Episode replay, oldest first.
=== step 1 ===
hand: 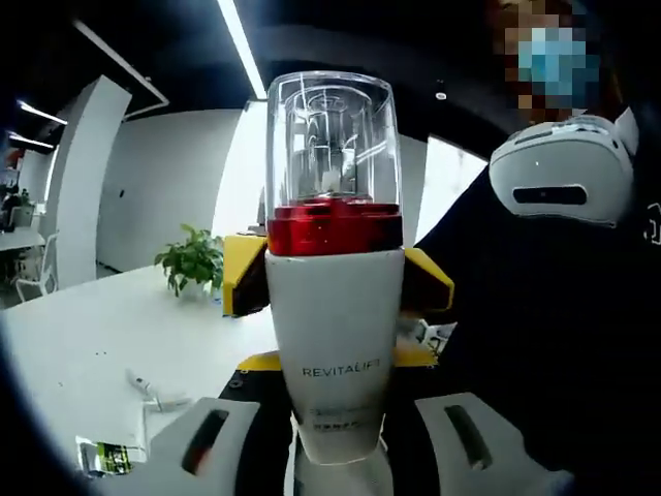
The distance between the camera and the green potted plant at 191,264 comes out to 0.83 metres.
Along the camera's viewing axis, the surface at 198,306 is 0.85 metres out.
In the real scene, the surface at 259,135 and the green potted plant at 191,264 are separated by 2.12 metres, point to point.
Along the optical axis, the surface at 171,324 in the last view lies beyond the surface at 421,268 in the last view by 0.55 metres.
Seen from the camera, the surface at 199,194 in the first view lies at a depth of 2.25 metres.
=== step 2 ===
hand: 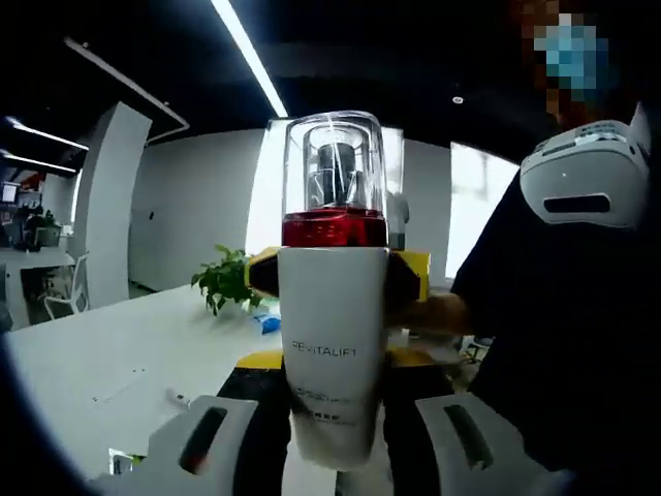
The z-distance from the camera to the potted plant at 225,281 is 0.92 metres.
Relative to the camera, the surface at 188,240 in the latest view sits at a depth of 2.52 metres.
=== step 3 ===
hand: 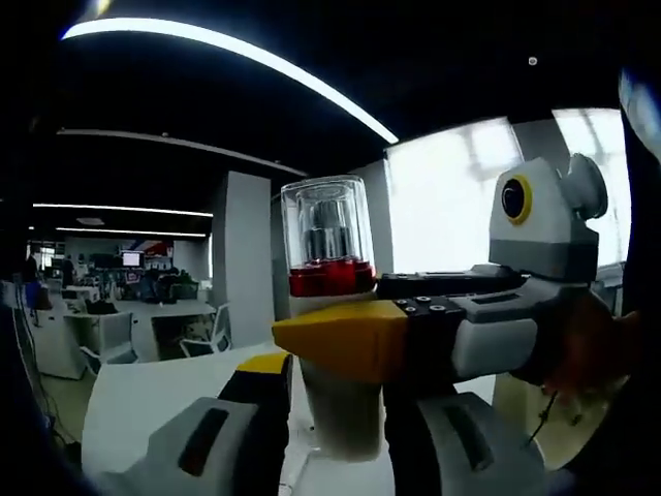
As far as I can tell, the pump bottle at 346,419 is 0.08 metres from the camera.
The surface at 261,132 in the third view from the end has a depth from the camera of 2.34 metres.
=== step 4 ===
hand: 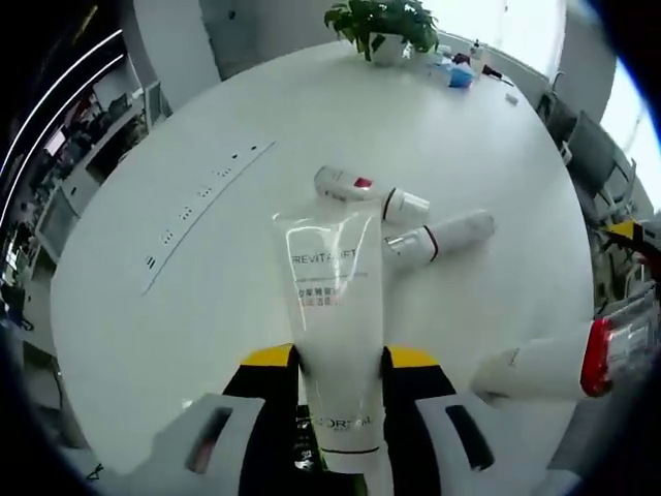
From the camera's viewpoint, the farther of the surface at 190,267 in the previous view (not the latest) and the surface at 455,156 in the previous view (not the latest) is the surface at 190,267 in the previous view (not the latest).
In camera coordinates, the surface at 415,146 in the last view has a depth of 0.28 metres.
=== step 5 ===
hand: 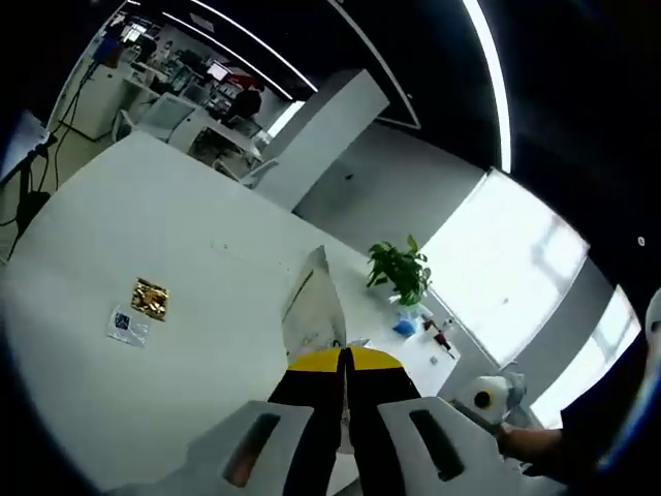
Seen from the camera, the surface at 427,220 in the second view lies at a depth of 2.42 metres.
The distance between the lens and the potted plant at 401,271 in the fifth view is 1.04 metres.
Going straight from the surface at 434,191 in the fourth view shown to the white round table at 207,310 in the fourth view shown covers 0.28 metres.
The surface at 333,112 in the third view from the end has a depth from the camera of 2.35 metres.
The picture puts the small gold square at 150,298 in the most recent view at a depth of 0.25 metres.
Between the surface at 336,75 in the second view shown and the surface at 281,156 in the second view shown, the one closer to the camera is the surface at 336,75 in the second view shown.
